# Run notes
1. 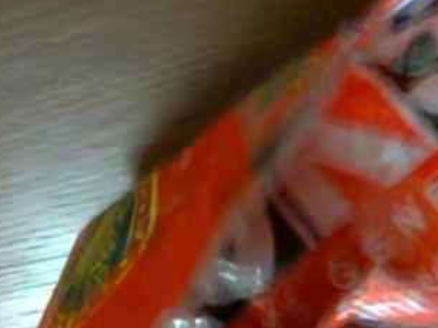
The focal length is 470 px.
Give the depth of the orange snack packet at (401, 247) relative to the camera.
2.7 inches
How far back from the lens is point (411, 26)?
2.6 inches
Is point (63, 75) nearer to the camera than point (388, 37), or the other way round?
point (388, 37)
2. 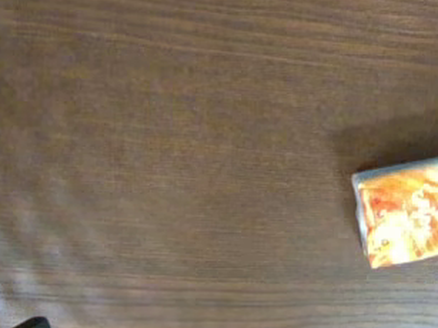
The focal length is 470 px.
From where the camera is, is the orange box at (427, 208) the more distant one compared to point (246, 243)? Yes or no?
no
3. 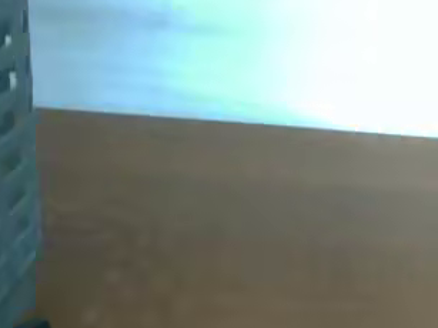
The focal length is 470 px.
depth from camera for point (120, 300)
13.6 inches
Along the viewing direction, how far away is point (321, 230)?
16.4 inches
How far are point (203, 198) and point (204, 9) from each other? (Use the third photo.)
10.0 inches
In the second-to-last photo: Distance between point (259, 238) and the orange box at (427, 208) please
4.0 inches
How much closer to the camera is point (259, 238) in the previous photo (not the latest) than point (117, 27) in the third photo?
12.9 inches
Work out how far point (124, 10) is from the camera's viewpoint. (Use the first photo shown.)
3.3 inches
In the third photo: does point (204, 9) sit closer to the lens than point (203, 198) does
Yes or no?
no
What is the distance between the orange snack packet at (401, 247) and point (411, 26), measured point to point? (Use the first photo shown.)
1.3 inches
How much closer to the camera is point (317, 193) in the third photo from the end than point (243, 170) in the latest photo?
17.5 inches
